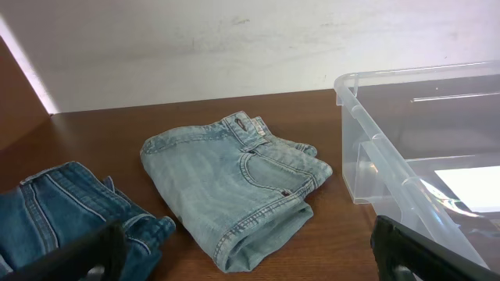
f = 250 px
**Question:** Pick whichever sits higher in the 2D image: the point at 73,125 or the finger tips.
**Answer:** the point at 73,125

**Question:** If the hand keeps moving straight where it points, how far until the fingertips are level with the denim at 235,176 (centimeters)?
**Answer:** 20.9 cm

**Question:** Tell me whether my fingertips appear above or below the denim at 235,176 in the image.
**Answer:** below

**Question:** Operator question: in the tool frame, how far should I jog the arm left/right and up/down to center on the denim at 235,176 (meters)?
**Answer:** left 0.020 m, down 0.115 m

